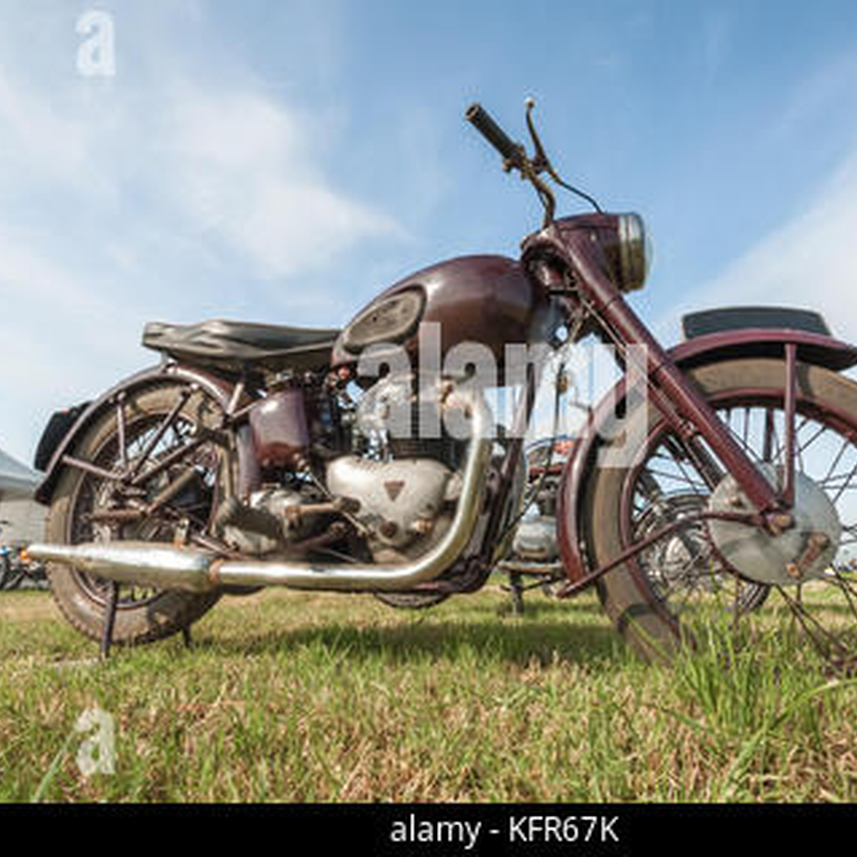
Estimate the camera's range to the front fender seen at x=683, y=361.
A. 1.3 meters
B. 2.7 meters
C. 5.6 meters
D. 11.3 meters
A

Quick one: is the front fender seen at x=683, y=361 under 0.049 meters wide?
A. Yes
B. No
B

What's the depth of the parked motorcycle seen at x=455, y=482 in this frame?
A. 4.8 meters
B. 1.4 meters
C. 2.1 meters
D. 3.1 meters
B

